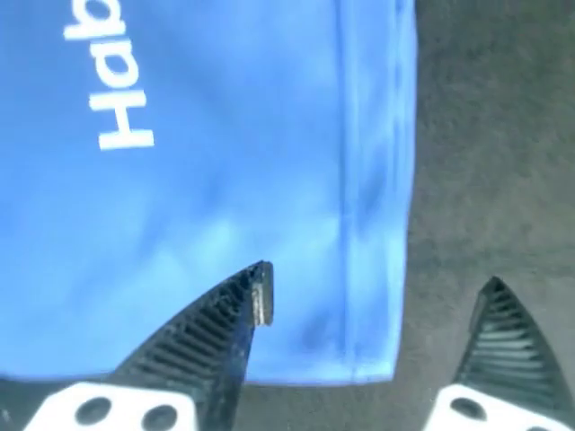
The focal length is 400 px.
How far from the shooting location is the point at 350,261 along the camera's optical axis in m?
0.17

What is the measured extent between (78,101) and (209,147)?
2.05 inches

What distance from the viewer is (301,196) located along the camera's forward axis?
0.17 meters

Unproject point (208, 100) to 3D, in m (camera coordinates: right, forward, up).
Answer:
(-0.033, 0.153, 0.044)

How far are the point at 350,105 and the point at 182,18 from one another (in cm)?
6.8

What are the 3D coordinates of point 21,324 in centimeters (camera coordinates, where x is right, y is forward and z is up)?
(-13.1, 19.2, -5.1)

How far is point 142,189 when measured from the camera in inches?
6.54

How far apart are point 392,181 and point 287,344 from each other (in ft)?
0.29

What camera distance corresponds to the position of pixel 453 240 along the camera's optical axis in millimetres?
166

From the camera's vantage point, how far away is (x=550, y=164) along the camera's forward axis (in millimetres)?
155

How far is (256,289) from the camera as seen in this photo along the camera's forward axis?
114 mm

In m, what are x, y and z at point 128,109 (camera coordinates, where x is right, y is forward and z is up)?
(-0.065, 0.156, 0.041)

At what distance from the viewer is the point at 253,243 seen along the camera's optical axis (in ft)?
0.57

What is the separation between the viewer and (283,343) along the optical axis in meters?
0.19

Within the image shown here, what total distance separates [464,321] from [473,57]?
0.11 metres

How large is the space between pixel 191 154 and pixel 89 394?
10.3 centimetres

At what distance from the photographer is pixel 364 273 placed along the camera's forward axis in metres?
0.17

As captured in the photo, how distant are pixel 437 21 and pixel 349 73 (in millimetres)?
34
